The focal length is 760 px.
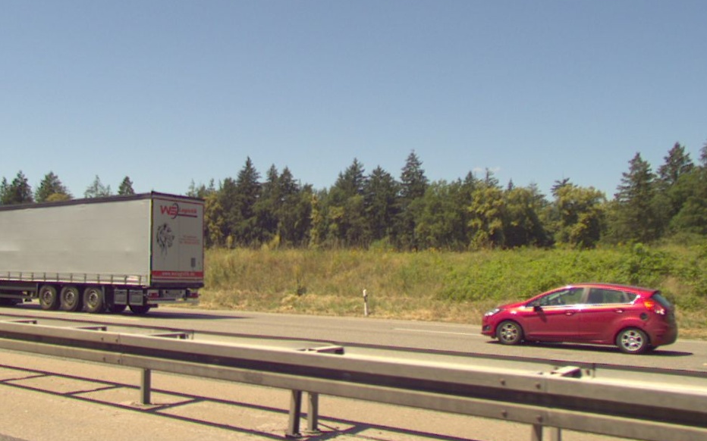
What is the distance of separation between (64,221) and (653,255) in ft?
66.9

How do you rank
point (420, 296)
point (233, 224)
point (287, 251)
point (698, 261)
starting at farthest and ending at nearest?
point (287, 251) → point (420, 296) → point (698, 261) → point (233, 224)

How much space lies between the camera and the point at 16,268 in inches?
1079

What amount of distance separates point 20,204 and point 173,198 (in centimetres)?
816

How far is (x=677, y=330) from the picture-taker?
51.7ft

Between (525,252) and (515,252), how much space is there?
1.26 ft

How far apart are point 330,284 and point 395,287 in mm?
3044

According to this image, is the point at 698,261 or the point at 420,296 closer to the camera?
the point at 698,261

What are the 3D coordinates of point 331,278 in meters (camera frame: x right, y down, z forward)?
(-1.05, 2.45, 33.14)

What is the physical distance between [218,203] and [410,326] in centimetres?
698

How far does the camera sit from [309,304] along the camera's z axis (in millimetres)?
31367

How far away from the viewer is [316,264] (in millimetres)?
34557

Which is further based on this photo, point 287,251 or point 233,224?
point 287,251

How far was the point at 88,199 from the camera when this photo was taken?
82.8 feet

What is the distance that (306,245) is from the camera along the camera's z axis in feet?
120

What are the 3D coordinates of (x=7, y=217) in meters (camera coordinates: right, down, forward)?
(-13.40, -0.14, 27.85)

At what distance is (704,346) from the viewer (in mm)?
15666

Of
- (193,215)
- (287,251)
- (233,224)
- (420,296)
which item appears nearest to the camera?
(193,215)

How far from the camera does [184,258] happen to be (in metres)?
22.6

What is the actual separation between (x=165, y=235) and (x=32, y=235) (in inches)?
282

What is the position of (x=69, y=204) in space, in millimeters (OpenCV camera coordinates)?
(-10139, -586, 25925)

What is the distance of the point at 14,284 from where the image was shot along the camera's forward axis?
93.6 feet
